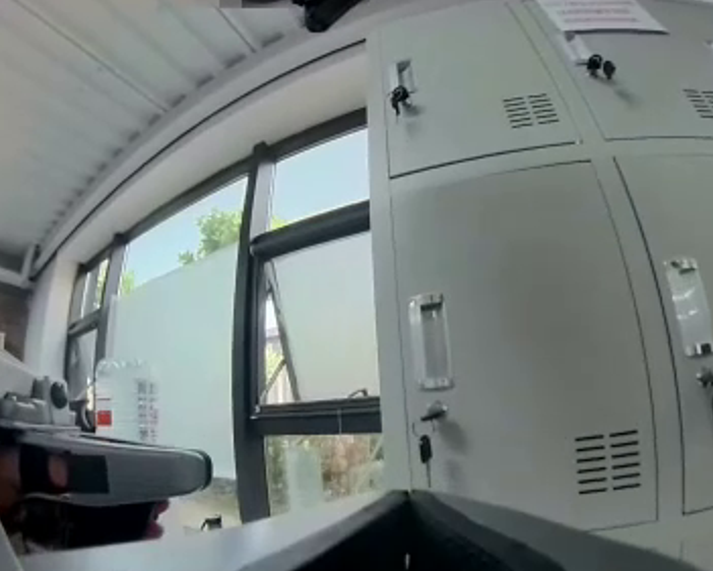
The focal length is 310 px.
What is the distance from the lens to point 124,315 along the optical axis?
2165mm

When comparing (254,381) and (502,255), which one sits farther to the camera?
(254,381)

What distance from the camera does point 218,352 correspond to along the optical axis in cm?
151.1

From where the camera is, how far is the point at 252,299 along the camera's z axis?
1.441 metres

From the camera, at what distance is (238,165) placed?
6.306ft

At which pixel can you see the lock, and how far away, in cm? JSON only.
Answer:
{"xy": [435, 411], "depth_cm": 29.1}

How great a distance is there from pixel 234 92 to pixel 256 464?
6.118 feet

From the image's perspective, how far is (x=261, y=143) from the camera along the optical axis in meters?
1.796

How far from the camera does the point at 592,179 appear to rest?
29.7 cm

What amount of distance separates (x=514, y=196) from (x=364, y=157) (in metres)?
1.324

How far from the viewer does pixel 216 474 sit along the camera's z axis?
1.324 metres

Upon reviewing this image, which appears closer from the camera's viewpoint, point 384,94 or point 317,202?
point 384,94

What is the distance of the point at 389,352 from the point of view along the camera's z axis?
339mm

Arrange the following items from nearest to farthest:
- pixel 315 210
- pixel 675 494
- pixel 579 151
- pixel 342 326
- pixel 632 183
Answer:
pixel 675 494 < pixel 632 183 < pixel 579 151 < pixel 342 326 < pixel 315 210

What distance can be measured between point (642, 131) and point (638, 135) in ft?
0.037

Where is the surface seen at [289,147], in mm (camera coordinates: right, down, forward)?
(-398, -805, 1774)

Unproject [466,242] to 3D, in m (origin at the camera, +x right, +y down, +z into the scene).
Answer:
(0.124, -0.052, 0.341)

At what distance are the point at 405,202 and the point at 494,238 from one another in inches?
4.98
